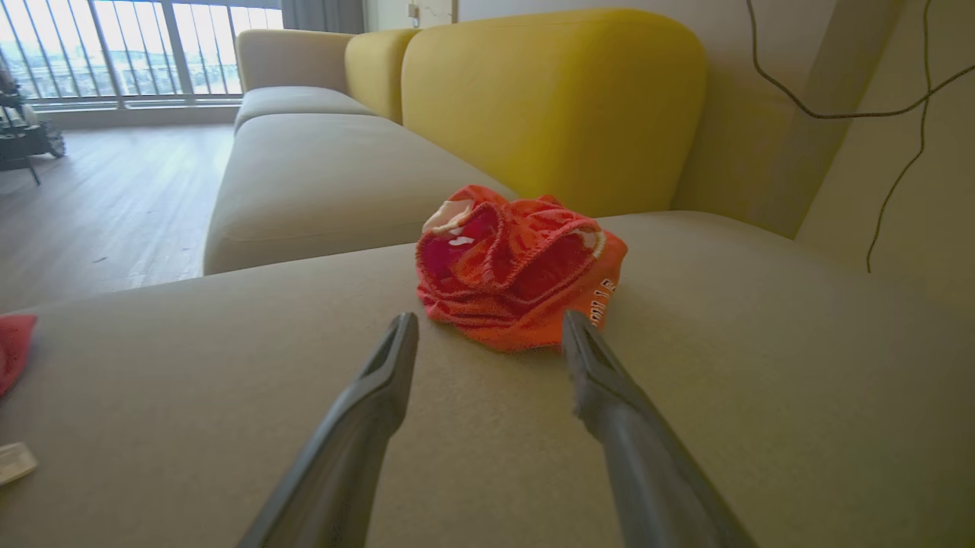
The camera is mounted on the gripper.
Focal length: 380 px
As far as I can tell, the red cloth near (519, 259) is 265 millimetres from the camera.
The red cloth near (519, 259) measures 148 millimetres across.
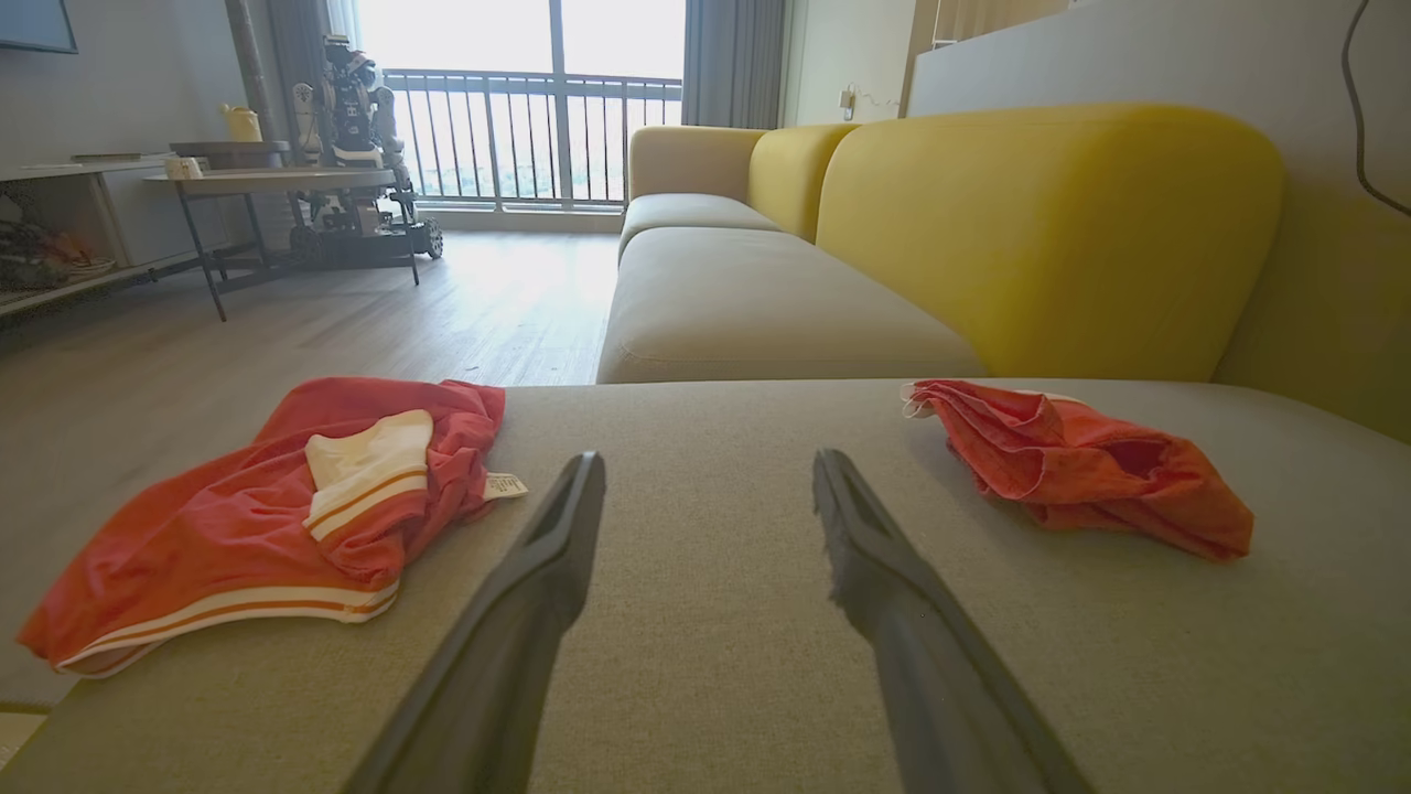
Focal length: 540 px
As far as I can tell, the yellow cushion near (1065, 224) is 704 millimetres from the camera.
